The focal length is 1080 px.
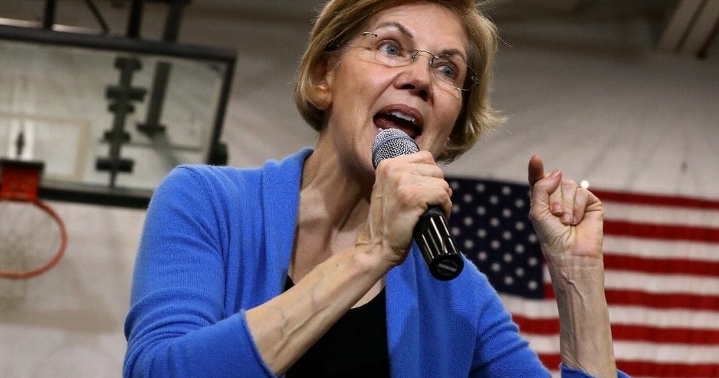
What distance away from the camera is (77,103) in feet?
19.1

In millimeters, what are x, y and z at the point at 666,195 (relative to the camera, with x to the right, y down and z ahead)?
(2116, 47, 7499)

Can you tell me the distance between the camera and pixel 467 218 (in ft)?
23.5

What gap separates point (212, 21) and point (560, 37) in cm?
255

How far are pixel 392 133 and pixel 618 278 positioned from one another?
596 cm

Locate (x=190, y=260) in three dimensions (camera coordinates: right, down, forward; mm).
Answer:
(-230, 97, 1472)

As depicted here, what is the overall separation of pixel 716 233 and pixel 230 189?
640cm

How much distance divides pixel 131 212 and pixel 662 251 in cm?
354

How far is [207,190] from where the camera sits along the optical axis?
5.18 feet

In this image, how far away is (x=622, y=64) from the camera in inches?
314

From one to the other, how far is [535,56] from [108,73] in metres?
3.40

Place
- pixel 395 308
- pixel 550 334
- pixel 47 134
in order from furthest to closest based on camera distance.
1. pixel 550 334
2. pixel 47 134
3. pixel 395 308

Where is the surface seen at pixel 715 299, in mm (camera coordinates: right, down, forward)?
(2398, 743, 7342)

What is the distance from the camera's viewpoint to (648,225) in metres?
7.40

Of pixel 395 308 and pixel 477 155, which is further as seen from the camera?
pixel 477 155

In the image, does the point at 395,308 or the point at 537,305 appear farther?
the point at 537,305

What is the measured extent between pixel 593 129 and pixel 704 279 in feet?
4.17

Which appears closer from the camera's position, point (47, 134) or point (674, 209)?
point (47, 134)

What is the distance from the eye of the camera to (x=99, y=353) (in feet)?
21.5

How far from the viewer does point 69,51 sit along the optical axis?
5.64m

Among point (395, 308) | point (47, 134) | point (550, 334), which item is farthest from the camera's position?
point (550, 334)

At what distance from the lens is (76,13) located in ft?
23.8

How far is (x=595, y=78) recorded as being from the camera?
25.9ft
